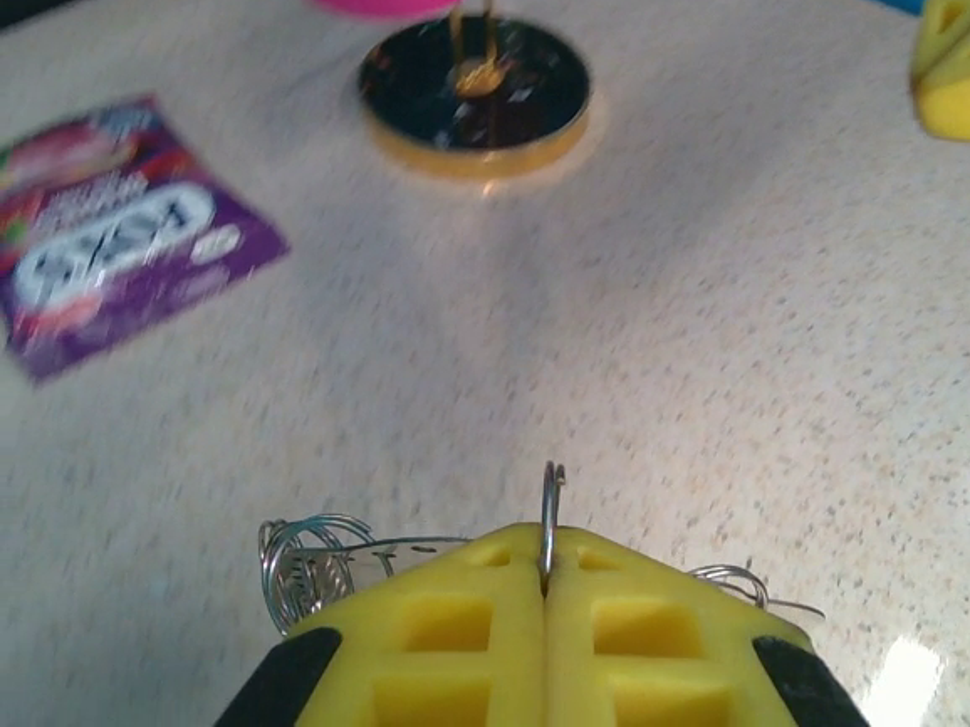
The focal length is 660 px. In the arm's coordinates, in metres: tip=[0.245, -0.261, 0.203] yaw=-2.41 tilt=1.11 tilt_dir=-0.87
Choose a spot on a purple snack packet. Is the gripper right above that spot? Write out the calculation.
Purple snack packet: pixel (121, 232)
Going straight down, the gripper lands at: (517, 712)
Gap right in the image ≈ -0.211 m
Gap up in the image ≈ 0.205 m
Image right, in the arm's axes = (cos(yaw), sin(yaw)) = (cos(-2.41), sin(-2.41)) = (-0.744, -0.668)
Image up, in the arm's axes = (-sin(yaw), cos(yaw)) = (0.668, -0.744)
Move = gap right * image right + gap up * image up = -0.211 * (-0.744, -0.668) + 0.205 * (0.668, -0.744) = (0.294, -0.012) m
Target = tip + move = (0.245, -0.261) + (0.294, -0.012) = (0.539, -0.273) m
Distance to move = sqrt(0.294^2 + (-0.012)^2) = 0.294 m
Lined up (within 0.02 m)? 0.294 >= 0.02, so no
